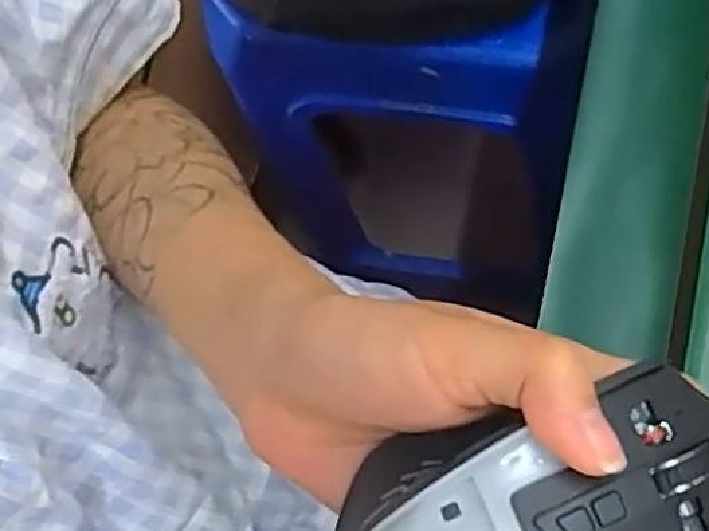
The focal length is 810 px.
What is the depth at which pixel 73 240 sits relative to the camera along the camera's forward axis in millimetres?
330

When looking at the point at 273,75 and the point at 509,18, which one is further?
the point at 273,75

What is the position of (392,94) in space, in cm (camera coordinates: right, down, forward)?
(3.5, -12.6, 64.4)

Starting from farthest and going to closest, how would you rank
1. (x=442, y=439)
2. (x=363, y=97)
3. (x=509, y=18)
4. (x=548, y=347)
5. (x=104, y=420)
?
(x=363, y=97) > (x=509, y=18) > (x=104, y=420) > (x=442, y=439) > (x=548, y=347)

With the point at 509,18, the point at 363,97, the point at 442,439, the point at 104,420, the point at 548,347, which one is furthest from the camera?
the point at 363,97

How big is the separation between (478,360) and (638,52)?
0.20 meters

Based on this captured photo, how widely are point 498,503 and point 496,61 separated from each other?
0.45 metres

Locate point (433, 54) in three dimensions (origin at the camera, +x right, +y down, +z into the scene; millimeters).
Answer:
(59, -145, 590)

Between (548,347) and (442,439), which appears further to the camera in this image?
(442,439)

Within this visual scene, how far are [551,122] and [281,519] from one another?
364 millimetres

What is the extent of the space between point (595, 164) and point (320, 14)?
1.023 ft

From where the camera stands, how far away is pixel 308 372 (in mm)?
211

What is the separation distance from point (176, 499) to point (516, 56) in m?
0.39

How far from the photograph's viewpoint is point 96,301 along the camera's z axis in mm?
342

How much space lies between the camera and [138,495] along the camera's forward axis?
0.32 meters

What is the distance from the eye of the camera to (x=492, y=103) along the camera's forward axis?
621 mm

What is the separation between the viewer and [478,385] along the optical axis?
0.19 metres

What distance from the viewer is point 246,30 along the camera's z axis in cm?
62.4

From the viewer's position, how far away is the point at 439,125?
66.4cm

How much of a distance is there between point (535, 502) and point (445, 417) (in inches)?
1.19

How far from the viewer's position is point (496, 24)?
0.56 metres

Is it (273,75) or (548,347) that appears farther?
(273,75)

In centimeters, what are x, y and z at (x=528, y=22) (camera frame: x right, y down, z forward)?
(12.1, -16.4, 56.2)
